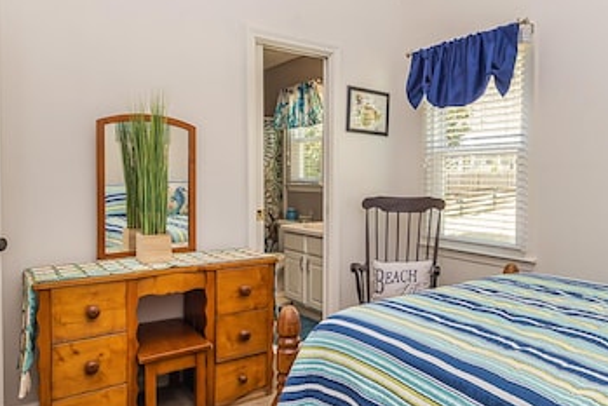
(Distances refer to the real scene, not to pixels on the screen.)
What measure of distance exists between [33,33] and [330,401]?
2170mm

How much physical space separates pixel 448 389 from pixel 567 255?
178 centimetres

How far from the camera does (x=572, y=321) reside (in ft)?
4.69

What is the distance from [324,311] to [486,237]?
1.32m

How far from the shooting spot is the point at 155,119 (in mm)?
2509

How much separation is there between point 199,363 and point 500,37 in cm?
246

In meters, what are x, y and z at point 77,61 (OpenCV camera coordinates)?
(-1.13, -0.71, 2.48)

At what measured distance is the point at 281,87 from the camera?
561cm

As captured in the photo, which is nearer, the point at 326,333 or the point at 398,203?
the point at 326,333

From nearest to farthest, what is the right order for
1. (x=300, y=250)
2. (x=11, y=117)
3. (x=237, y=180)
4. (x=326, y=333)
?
(x=326, y=333), (x=11, y=117), (x=237, y=180), (x=300, y=250)

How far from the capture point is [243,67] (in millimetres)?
2939

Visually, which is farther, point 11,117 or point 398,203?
point 398,203

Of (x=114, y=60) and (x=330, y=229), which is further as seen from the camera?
(x=330, y=229)

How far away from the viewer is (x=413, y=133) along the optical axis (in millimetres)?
3545

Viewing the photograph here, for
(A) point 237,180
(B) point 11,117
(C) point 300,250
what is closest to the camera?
(B) point 11,117

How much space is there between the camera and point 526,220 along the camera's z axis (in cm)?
272

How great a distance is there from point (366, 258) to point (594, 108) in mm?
1701

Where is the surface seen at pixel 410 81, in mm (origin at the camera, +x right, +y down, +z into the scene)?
(781, -885, 3346)

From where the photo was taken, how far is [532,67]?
2.69m

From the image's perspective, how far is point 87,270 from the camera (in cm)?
228

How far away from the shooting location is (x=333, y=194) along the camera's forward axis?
3.42 metres

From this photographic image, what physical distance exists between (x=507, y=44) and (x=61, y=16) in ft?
7.85

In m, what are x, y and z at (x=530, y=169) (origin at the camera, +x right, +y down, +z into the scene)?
(1.36, -0.20, 2.70)
